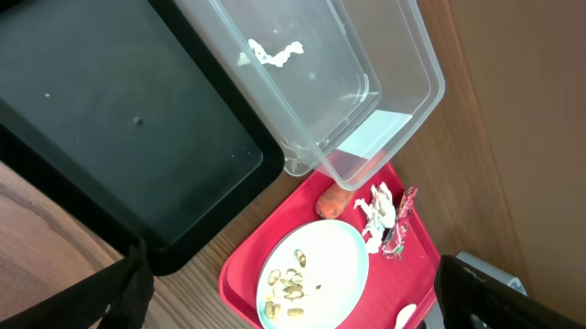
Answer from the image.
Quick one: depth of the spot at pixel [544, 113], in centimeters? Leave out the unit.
48.8
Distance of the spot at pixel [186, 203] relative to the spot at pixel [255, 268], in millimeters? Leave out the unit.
127
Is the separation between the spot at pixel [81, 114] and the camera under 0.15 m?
No
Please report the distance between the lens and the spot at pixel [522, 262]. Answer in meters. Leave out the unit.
0.768
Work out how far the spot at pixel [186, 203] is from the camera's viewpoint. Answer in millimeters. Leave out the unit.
330
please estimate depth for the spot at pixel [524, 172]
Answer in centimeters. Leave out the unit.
59.1
